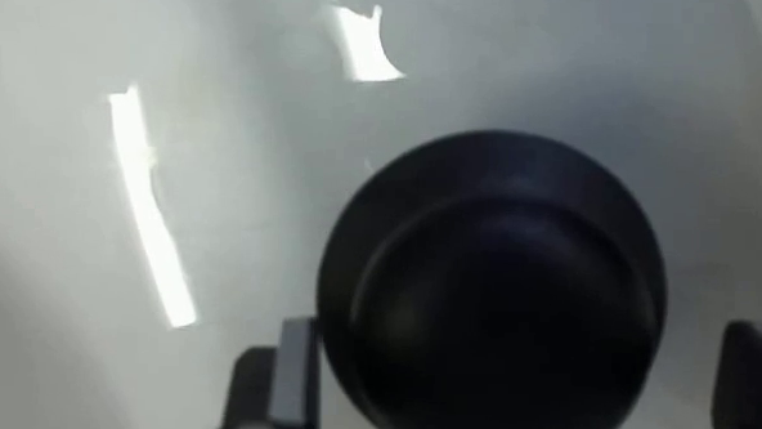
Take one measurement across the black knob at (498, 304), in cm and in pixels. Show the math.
Physical size ≈ 5.5 cm
Opposite edges: (328, 239), (650, 362)
Size in pixels = √((650 − 328)² + (362 − 239)²) = 345 px
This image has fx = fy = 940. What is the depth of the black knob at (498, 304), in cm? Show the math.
Distance = focal length × physical size ÷ size in pixels = 940 × 5.5 ÷ 345 = 15.0 cm
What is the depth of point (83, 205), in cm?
20.0
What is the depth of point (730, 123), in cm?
18.8
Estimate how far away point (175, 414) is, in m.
0.210
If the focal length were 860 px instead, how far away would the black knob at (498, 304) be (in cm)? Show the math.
Distance = focal length × physical size ÷ size in pixels = 860 × 5.5 ÷ 345 = 13.7 cm
